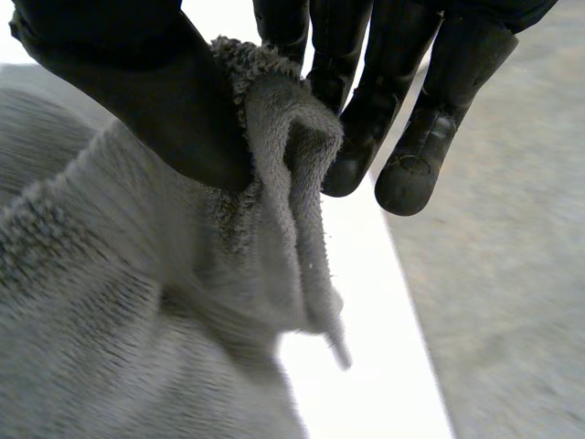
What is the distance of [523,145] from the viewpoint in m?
0.64

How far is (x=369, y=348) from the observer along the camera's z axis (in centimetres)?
46.3

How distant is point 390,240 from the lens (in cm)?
71.8

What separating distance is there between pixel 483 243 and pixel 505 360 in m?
0.19

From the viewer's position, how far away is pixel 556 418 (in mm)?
499

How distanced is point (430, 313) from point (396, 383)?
201 mm

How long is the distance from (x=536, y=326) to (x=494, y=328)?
2.24 inches

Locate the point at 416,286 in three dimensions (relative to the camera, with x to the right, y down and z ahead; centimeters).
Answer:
(23.8, 13.2, 67.3)

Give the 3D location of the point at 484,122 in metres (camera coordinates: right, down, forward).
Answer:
(0.384, -0.185, 0.701)

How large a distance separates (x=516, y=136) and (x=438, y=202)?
0.18 m

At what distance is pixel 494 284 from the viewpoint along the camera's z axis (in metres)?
0.60

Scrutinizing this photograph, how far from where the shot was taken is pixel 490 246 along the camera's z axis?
0.62m

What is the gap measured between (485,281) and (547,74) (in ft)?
1.32

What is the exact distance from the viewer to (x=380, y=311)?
0.54 meters

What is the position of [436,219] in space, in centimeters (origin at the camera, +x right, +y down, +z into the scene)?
(28.4, 0.5, 69.4)

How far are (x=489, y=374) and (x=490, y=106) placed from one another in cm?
49.4

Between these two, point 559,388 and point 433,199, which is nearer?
point 559,388

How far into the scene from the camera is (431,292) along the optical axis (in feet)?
2.15

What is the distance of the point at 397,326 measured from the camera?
22.26 inches
